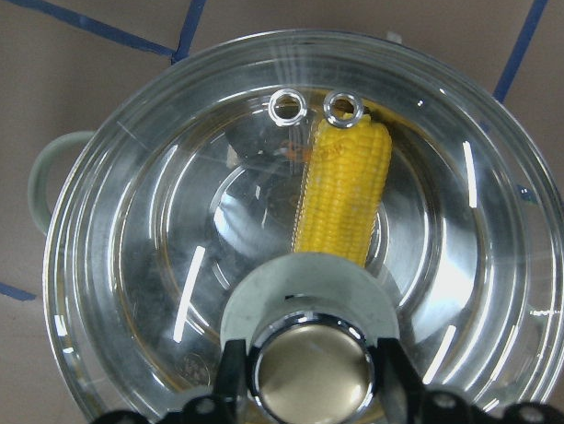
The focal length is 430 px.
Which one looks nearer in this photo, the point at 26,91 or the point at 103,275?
the point at 103,275

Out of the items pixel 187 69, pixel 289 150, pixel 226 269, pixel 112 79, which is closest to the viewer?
pixel 187 69

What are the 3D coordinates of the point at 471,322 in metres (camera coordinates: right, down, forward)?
(0.106, 0.061, 0.239)

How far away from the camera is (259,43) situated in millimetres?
195

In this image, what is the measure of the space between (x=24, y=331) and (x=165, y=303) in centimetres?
20.3

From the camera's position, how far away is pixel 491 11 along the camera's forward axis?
1.042 feet

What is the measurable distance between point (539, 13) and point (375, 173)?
19.8cm

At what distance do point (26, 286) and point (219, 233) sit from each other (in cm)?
19.9

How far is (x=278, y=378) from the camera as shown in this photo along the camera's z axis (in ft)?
0.487

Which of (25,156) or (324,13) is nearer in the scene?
(324,13)

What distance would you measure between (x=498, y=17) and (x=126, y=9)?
0.279m

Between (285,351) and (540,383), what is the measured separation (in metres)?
0.144

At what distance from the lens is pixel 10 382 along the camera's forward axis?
15.53 inches

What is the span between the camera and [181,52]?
0.328 meters

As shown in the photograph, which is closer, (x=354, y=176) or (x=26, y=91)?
(x=354, y=176)

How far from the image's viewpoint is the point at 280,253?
0.310m

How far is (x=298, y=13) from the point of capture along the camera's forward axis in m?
0.320

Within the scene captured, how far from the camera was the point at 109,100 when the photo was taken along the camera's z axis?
0.336 m

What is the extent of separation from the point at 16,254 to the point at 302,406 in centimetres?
32.3

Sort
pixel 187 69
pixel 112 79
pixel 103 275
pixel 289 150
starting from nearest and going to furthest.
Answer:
pixel 187 69 < pixel 103 275 < pixel 289 150 < pixel 112 79

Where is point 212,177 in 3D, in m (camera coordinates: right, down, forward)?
(-0.047, -0.023, 0.288)

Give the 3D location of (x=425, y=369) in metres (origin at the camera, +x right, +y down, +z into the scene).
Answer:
(0.085, 0.093, 0.255)

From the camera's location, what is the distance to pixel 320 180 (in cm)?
25.7
